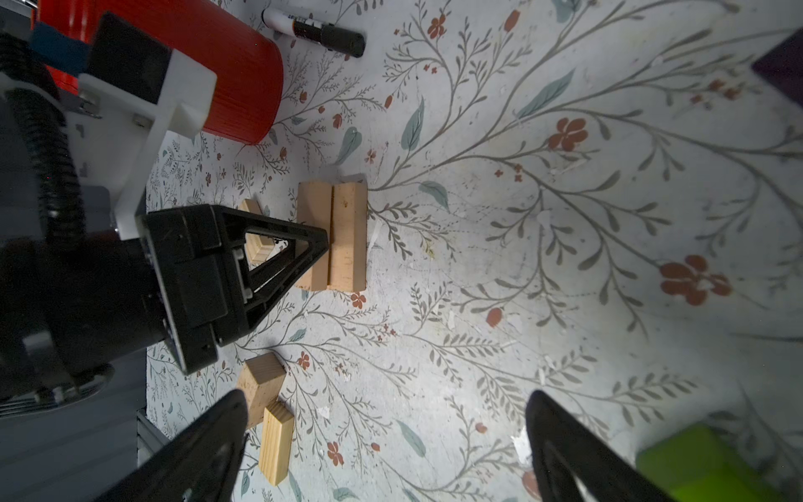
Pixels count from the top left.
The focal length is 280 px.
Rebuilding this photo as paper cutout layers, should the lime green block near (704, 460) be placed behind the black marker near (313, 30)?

no

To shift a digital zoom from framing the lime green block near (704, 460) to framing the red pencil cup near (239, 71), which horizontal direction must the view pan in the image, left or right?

left

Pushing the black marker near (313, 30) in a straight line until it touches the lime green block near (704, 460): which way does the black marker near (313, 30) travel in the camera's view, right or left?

right

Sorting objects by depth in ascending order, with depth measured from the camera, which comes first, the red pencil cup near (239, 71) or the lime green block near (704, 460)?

the lime green block

